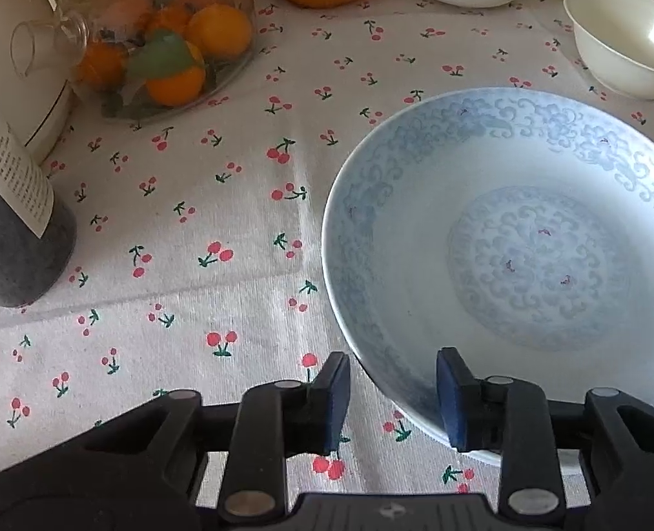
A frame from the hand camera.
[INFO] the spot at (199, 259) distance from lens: 224mm
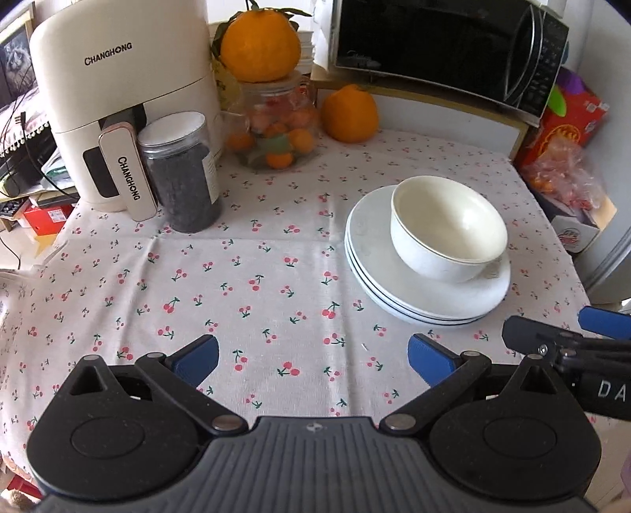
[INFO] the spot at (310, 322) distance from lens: 247mm
